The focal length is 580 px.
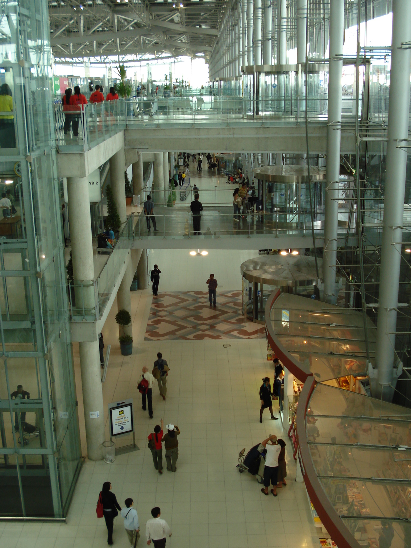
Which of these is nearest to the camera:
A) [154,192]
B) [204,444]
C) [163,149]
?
[204,444]

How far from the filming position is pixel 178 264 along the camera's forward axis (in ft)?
90.8

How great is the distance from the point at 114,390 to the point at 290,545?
6670 millimetres

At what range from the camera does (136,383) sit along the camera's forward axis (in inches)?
596

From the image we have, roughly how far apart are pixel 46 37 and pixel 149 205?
8.83m

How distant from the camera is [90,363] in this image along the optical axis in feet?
37.9

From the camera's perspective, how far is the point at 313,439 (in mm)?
7054

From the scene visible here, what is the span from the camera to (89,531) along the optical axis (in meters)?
9.79

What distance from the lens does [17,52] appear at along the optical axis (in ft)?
28.6

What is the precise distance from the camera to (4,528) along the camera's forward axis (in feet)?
32.7

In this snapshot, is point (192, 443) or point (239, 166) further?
point (239, 166)

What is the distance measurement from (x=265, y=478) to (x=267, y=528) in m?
0.96

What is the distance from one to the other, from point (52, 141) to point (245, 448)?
7177mm

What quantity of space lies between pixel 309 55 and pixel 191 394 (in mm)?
18440

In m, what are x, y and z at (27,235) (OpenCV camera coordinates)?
(-2.89, -0.62, 9.38)

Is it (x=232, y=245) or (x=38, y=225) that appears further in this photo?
(x=232, y=245)

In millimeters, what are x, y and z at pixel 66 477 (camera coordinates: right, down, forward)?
(-2536, 3709, 10554)

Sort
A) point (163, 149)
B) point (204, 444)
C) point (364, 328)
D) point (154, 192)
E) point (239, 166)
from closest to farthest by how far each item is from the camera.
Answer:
point (364, 328), point (204, 444), point (163, 149), point (154, 192), point (239, 166)

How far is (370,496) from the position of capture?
6097mm

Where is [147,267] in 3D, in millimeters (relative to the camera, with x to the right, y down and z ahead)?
(-2464, -271, 24688)

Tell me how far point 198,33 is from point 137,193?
3980cm

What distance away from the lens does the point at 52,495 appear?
10.1 m

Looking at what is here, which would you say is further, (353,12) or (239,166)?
(239,166)
